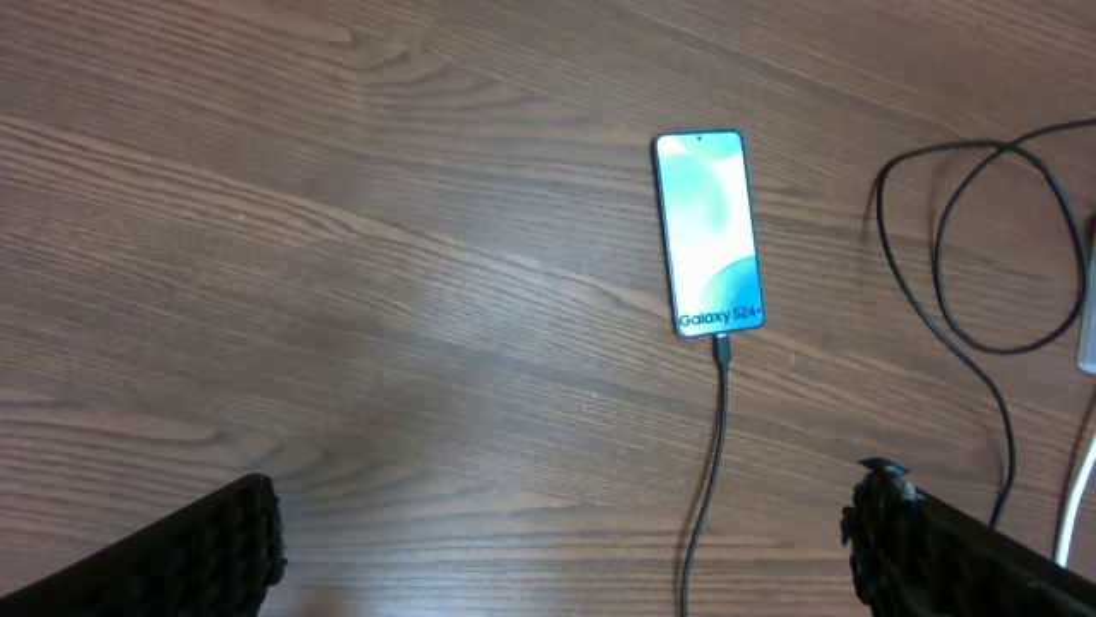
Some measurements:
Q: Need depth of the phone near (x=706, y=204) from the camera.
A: Around 43.0 centimeters.
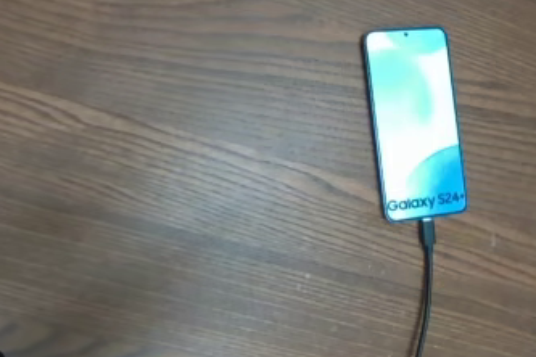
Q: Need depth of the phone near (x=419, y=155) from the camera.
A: Around 43.0 centimeters.
